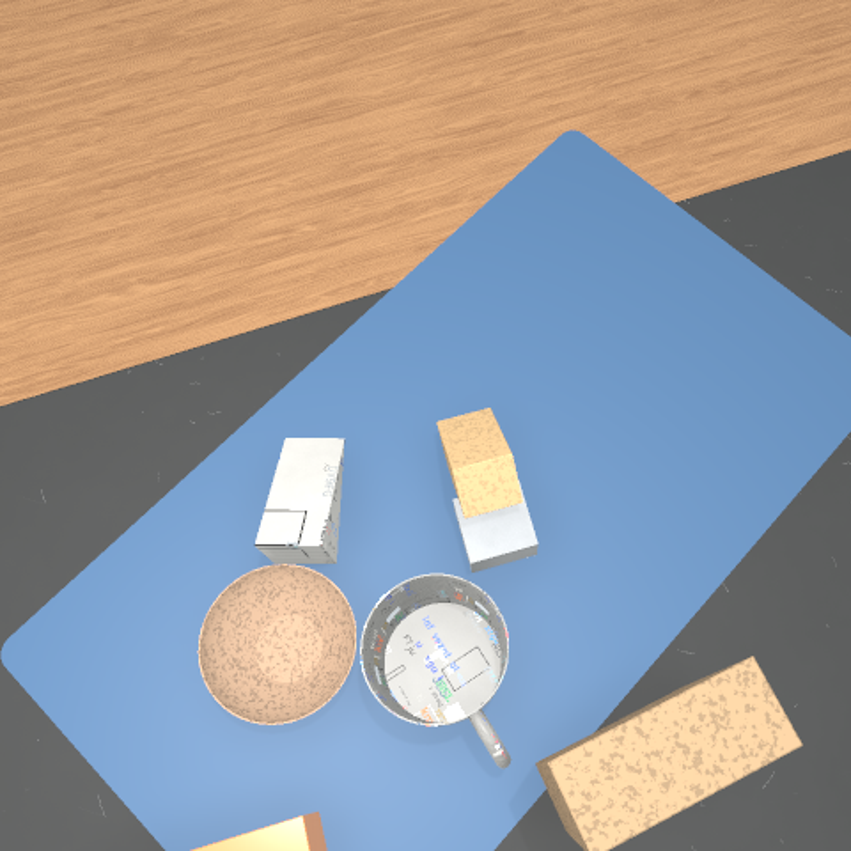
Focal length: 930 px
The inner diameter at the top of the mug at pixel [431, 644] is 90 mm.
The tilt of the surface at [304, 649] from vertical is 90 deg.
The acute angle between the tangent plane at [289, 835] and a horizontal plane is 0 deg.
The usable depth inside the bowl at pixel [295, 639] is 36 mm.
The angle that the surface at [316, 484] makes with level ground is 31 deg.
